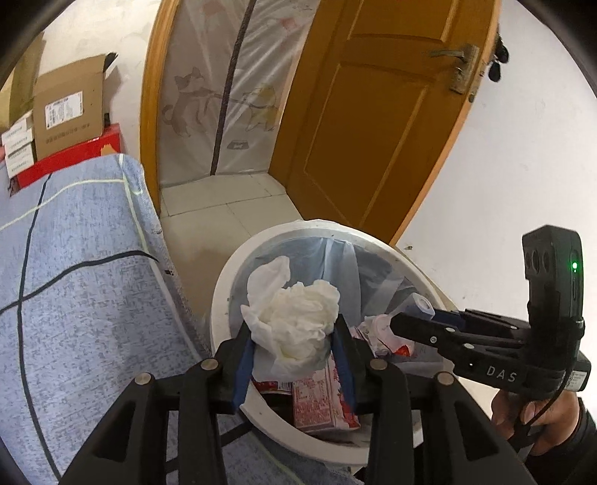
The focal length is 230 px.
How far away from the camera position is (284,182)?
4.496 ft

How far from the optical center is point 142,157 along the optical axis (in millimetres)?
685

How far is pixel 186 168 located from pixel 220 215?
403 mm

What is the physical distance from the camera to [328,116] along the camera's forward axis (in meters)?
0.890

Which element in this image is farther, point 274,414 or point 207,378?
point 274,414

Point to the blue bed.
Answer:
(82, 284)

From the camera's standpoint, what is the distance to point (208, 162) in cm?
119.8

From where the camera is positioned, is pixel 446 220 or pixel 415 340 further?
pixel 446 220

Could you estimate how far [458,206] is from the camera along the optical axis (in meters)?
0.813

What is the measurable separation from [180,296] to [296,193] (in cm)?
114.8

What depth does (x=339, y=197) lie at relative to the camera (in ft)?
3.014

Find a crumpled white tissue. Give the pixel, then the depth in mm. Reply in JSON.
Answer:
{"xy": [295, 325], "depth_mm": 96}

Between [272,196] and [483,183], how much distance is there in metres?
1.114

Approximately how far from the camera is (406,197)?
610 mm

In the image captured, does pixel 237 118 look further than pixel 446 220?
Yes

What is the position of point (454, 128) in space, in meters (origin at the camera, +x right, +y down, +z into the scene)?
(0.410, -0.342, 0.413)

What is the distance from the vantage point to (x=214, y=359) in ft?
0.261

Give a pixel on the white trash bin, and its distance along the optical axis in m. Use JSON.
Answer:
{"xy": [224, 295], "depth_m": 0.161}

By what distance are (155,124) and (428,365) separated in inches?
39.91

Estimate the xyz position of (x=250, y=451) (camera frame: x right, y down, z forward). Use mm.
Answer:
(-27, 112, 98)
